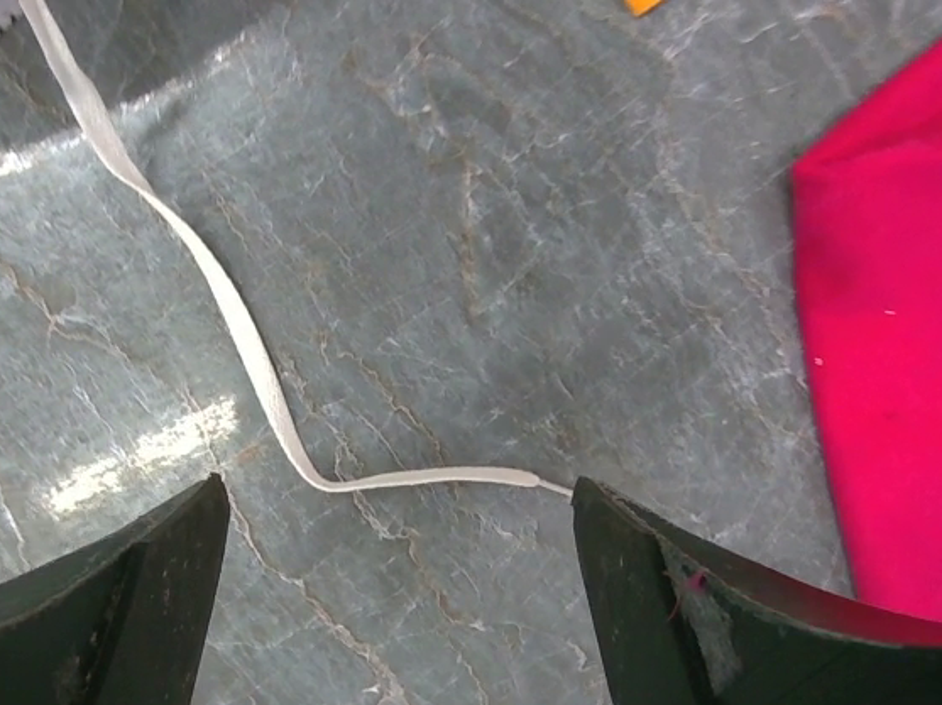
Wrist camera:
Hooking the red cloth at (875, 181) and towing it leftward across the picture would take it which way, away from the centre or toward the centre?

Toward the centre

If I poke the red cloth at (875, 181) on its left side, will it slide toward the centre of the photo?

No

